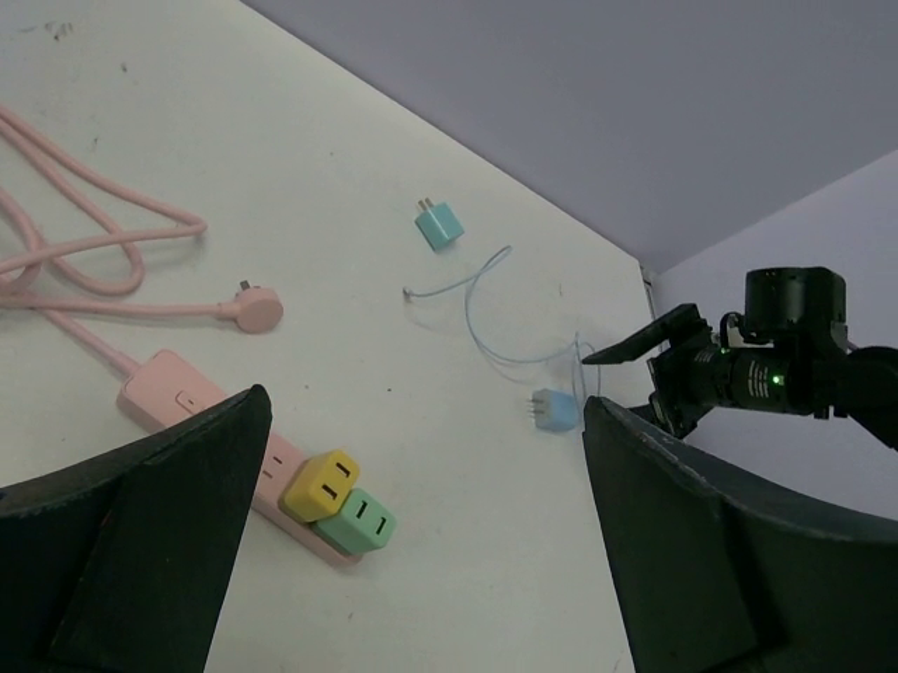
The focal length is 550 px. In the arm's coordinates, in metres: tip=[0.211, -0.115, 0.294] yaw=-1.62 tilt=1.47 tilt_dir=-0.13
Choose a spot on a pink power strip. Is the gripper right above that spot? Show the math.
Pink power strip: pixel (169, 387)
Spot straight below the gripper: (133, 549)
Gap right in the image ≈ -0.014 m (as if seen from straight overhead; perspective puts the point's pixel right of the landing spot)
Gap up in the image ≈ 0.095 m
Image right, in the arm's axes = (cos(yaw), sin(yaw)) = (cos(-1.62), sin(-1.62)) = (-0.049, -0.999)
Image up, in the arm's axes = (-sin(yaw), cos(yaw)) = (0.999, -0.049)
Move = gap right × image right + gap up × image up = -0.014 × (-0.049, -0.999) + 0.095 × (0.999, -0.049) = (0.096, 0.009) m
Target = tip + move = (0.211, -0.115) + (0.096, 0.009) = (0.307, -0.106) m
Length of the move = √(0.096² + 0.009²) = 0.096 m
Lined up (within 0.02 m)? 0.096 ≥ 0.02, so no
